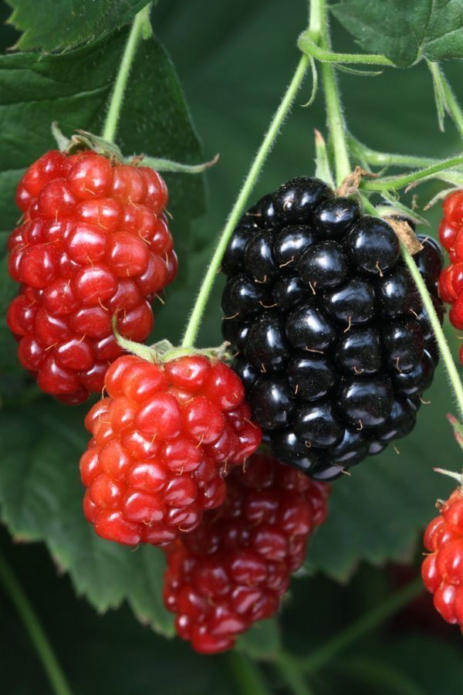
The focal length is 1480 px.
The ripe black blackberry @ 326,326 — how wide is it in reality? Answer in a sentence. To fit around the ripe black blackberry @ 326,326, the fingers should spread 0.8 inches.
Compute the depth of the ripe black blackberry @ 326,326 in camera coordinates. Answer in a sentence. The camera sees the ripe black blackberry @ 326,326 at a depth of 5.1 inches.
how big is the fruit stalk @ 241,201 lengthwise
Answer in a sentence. Measured along its longest side, the fruit stalk @ 241,201 is about 1.1 inches.
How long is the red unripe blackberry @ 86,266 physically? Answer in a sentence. Lengthwise, the red unripe blackberry @ 86,266 comes in at around 0.9 inches.
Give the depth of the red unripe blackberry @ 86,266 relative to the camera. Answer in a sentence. In camera coordinates, the red unripe blackberry @ 86,266 has a depth of 5.2 inches.
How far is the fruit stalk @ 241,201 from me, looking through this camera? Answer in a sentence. The range from the camera to the fruit stalk @ 241,201 is 5.2 inches.
